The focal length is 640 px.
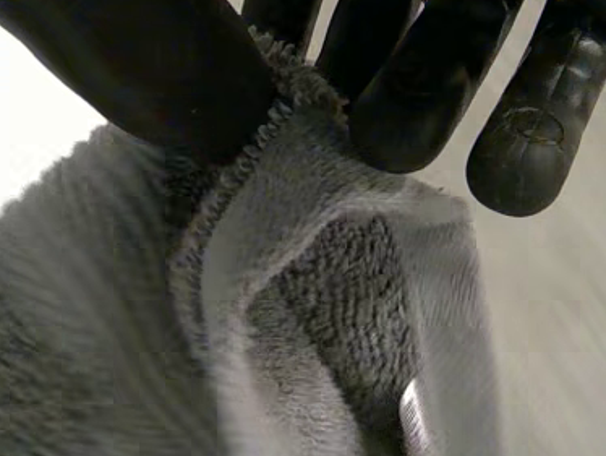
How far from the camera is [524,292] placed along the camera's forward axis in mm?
548

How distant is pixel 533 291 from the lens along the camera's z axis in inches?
21.48

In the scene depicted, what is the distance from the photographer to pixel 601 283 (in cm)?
52.7

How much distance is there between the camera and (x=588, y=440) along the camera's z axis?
1.741 feet

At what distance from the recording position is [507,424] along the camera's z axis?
55.2 cm

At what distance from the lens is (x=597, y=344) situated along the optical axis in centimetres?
52.9

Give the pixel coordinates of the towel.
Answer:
(44, 400)

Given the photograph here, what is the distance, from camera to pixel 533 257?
0.546 meters
